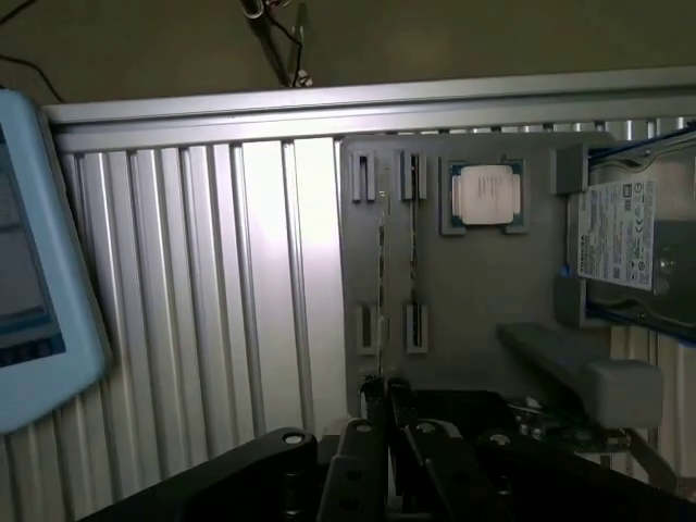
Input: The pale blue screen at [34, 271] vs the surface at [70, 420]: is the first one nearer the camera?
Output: Yes.
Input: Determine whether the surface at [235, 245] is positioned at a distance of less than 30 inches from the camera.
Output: Yes.
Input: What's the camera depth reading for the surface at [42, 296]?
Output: 11.4 inches.
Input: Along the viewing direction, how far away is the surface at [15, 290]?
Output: 11.5 inches.
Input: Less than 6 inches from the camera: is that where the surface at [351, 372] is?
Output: No.
